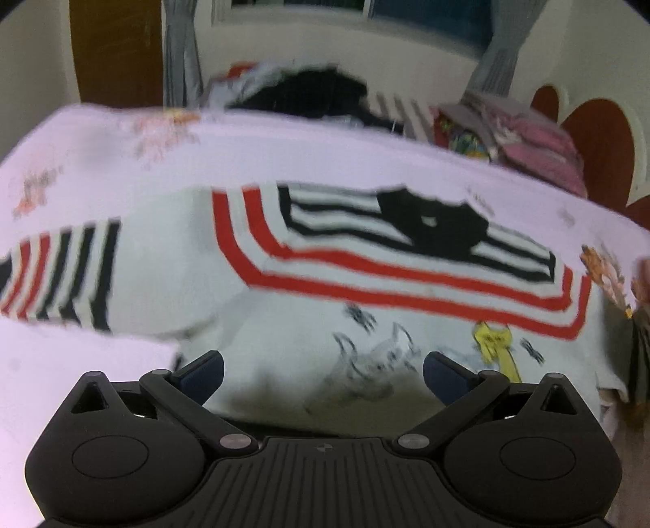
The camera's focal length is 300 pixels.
**Question:** Distance, pixel (180, 235) to pixel (528, 138)?
a) 86.5 inches
b) 43.8 inches
c) 170.8 inches
d) 22.2 inches
**Answer:** b

**Question:** What's the depth of pixel (362, 31) in this frame?
a) 49.8 inches
b) 29.1 inches
c) 10.0 inches
d) 17.0 inches
**Answer:** a

**Question:** Give me the depth of pixel (378, 352).
a) 31.8 inches
b) 17.5 inches
c) 9.6 inches
**Answer:** c

